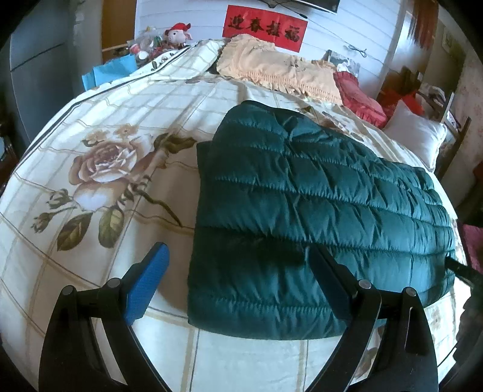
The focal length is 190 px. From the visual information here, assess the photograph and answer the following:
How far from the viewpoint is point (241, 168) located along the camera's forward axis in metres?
0.149

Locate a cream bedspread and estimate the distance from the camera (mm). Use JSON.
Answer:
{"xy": [120, 120], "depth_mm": 327}

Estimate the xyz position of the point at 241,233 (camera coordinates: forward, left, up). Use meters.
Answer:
(0.130, -0.002, -0.026)

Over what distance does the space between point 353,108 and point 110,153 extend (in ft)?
3.342

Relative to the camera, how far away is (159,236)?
0.187 metres

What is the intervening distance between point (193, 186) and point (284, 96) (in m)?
0.496

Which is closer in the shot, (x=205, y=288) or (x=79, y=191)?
(x=205, y=288)

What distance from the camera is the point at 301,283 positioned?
0.114 meters

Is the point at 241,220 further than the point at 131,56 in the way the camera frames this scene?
No

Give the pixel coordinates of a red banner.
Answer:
[265,27]

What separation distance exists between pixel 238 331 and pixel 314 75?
1.049m

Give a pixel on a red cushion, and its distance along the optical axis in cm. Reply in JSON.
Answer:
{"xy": [359, 96], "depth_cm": 75.0}

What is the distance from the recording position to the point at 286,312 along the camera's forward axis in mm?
110

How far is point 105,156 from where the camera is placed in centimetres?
25.2

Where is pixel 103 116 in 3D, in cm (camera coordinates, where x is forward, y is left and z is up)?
(33.2, 32.9, 19.7)

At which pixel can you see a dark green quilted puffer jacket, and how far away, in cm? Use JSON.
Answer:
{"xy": [301, 205], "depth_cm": 13.6}

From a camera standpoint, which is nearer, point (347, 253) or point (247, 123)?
point (347, 253)

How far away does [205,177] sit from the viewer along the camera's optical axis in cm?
15.6

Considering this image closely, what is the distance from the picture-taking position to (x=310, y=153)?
163 millimetres

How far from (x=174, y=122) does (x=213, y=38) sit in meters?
1.003

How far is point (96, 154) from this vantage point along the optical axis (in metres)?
0.252

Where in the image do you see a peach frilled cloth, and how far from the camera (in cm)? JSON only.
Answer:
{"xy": [272, 66], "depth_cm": 73.3}

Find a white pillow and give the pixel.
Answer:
[416, 139]
